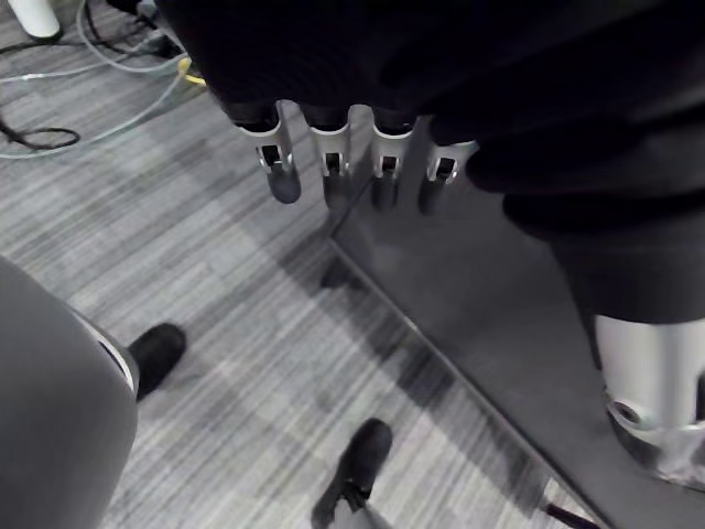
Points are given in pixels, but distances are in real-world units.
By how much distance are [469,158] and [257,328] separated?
1.964ft

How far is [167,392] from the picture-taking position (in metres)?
0.560

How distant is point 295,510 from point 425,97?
27.03 inches

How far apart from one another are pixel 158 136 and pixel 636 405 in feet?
2.655

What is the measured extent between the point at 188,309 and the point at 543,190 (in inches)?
25.13

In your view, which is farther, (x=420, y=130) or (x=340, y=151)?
(x=420, y=130)

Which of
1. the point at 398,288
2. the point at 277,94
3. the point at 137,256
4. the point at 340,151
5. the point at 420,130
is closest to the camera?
the point at 277,94

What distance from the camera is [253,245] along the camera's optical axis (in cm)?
66.3

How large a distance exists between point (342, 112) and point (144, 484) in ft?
2.161

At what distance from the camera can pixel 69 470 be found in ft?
0.607

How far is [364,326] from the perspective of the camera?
2.244ft

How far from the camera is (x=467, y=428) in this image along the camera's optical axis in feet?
2.296

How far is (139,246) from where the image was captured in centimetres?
59.9

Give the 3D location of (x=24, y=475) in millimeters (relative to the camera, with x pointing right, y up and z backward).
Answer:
(-160, -96, -155)

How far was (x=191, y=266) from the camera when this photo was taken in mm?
617

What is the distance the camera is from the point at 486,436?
70.8cm

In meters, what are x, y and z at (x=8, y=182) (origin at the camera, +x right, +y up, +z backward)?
(-0.602, 0.156, -0.560)

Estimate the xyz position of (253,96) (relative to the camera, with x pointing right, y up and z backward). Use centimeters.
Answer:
(-2.6, 4.3, -8.1)

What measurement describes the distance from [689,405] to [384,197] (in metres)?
0.126

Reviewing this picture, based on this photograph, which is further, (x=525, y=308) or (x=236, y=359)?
(x=236, y=359)

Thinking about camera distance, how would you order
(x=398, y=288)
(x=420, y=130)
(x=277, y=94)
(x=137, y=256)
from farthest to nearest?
(x=137, y=256)
(x=398, y=288)
(x=420, y=130)
(x=277, y=94)

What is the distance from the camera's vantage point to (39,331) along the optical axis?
0.199 meters

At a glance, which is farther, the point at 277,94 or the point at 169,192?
the point at 169,192
